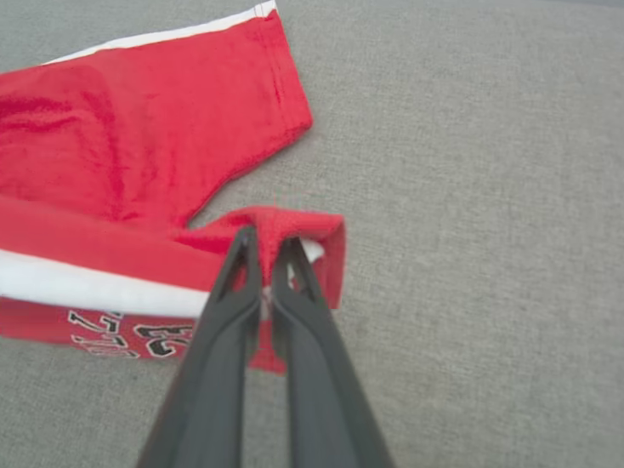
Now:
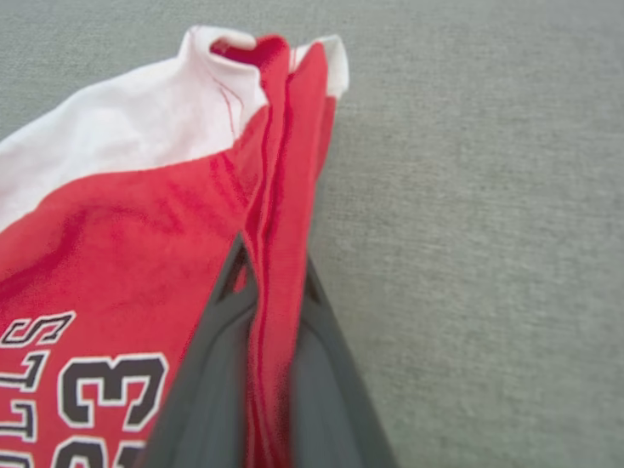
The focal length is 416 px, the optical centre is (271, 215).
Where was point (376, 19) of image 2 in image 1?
[389, 0]
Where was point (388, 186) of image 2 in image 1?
[388, 73]
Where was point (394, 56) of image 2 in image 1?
[397, 18]
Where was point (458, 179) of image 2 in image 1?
[422, 72]
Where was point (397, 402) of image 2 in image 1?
[385, 149]
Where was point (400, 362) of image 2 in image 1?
[387, 136]
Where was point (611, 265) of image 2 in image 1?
[487, 107]
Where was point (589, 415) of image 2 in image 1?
[466, 156]
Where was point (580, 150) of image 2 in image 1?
[483, 63]
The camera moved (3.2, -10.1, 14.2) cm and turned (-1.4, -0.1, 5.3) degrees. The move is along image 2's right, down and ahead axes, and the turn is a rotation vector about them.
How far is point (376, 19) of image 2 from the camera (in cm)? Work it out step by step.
In image 1: (389, 0)
Lens distortion: small
Corrected for the turn = (389, 0) rotated by (1.4, 0.1, -5.3) degrees = (370, -23)
Shift in y = -23 - 19 = -42 px
Pixels from centre = -23 - 215 = -238 px
Depth = (focal length * move down - pixels from centre * move ahead) / shift = (416 * (-10.1) - (-238) * 14.2) / (-42) = (-4201.6 - (-3379.6)) / (-42) = -822 / (-42) = 19.6 cm
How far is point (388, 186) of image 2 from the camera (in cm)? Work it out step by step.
In image 1: (388, 73)
Lens distortion: small
Corrected for the turn = (388, 73) rotated by (1.4, 0.1, -5.3) degrees = (376, 51)
Shift in y = 51 - 186 = -135 px
Pixels from centre = 51 - 215 = -164 px
Depth = (focal length * move down - pixels from centre * move ahead) / shift = (416 * (-10.1) - (-164) * 14.2) / (-135) = (-4201.6 - (-2328.8)) / (-135) = -1872.8 / (-135) = 13.9 cm
